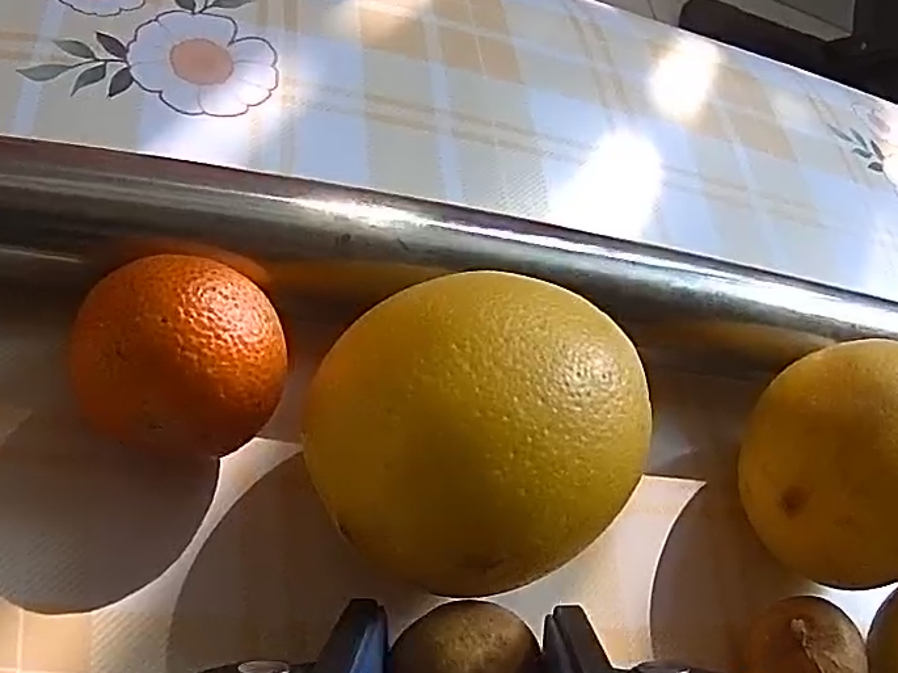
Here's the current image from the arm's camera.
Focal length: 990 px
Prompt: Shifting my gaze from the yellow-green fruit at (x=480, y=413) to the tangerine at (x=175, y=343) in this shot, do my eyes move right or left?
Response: left

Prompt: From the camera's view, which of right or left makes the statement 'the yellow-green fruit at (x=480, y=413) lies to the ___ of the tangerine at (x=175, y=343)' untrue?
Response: left

